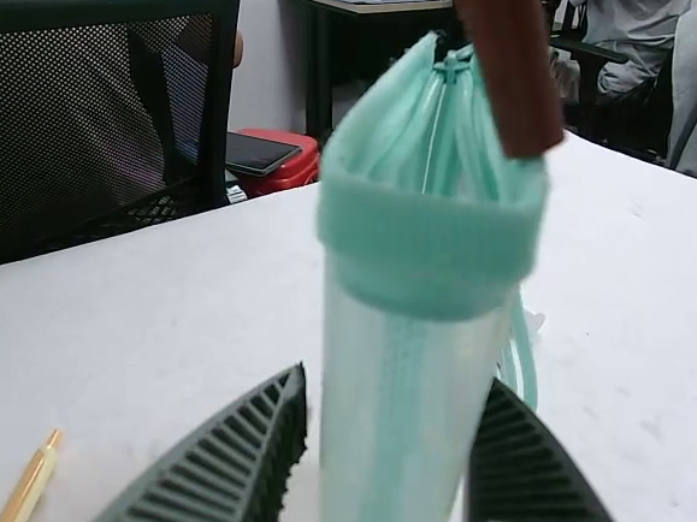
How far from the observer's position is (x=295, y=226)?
19.20 inches

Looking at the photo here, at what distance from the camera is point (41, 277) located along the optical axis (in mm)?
428

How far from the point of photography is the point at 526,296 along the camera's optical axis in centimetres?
40.6

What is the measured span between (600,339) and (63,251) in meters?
0.423

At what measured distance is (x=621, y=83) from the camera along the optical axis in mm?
2095

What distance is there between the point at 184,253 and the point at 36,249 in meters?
0.266

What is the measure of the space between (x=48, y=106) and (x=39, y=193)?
100mm

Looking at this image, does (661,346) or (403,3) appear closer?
(661,346)

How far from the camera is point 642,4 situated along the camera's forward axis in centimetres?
193.5

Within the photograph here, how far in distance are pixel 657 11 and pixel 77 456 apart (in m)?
2.235

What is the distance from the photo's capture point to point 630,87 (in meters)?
2.076

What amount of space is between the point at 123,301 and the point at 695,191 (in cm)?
53.9

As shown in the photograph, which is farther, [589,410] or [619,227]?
[619,227]

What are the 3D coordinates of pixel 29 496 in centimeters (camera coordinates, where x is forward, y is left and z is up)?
(26.0, 15.6, -11.5)

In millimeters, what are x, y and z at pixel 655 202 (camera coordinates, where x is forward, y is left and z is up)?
(530, -294, 56)

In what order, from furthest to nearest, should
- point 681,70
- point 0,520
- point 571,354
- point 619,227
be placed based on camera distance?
point 681,70, point 619,227, point 571,354, point 0,520

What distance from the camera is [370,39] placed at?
97.32 inches

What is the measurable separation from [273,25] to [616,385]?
2329mm

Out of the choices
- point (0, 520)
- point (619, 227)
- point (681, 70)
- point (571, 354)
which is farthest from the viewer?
point (681, 70)

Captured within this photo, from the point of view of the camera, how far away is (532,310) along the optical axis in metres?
0.392

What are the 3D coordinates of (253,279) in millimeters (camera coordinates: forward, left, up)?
(421, 74, -15)

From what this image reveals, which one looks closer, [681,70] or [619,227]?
[619,227]

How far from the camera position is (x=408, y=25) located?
8.389 ft
